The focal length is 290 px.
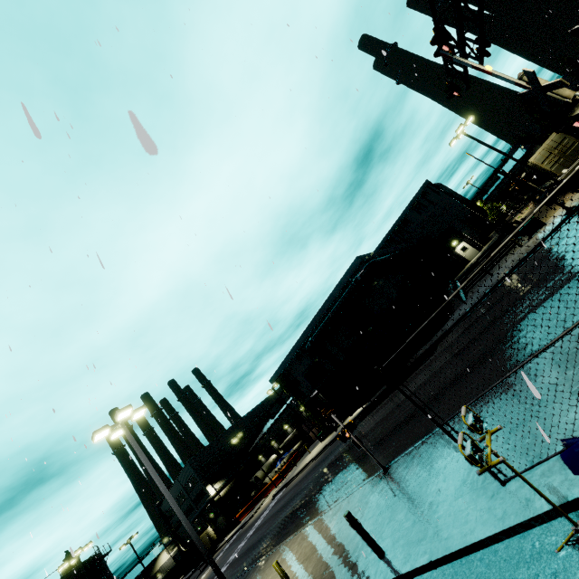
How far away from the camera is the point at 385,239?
189 ft

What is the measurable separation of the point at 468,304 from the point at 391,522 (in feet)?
70.3

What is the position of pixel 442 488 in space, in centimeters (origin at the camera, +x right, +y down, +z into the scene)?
(380, 495, 718)

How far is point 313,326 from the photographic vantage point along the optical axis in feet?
115

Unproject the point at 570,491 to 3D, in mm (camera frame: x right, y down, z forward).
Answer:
(4219, 3037, 4348)

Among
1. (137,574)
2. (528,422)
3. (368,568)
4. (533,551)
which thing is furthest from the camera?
(137,574)

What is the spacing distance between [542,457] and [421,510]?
3.42 m

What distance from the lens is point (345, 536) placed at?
9.92 m

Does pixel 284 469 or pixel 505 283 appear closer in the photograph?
pixel 505 283

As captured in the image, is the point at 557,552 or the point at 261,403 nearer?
the point at 557,552

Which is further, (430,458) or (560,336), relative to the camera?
(430,458)

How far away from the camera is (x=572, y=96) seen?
22.2 ft

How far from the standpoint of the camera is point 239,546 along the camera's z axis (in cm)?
3184

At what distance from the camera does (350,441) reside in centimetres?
2381

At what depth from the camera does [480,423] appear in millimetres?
4711

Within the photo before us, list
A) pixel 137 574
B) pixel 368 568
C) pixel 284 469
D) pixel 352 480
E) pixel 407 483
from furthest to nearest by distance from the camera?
1. pixel 137 574
2. pixel 284 469
3. pixel 352 480
4. pixel 407 483
5. pixel 368 568

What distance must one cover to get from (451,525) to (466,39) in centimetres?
1561

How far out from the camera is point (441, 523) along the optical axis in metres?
6.23

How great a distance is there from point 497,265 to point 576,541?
29.6m

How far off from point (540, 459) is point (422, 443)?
564cm

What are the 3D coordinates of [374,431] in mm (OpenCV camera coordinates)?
(5680, 9467, 19234)

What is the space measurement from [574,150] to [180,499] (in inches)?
3319

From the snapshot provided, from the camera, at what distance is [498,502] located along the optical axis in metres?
5.35
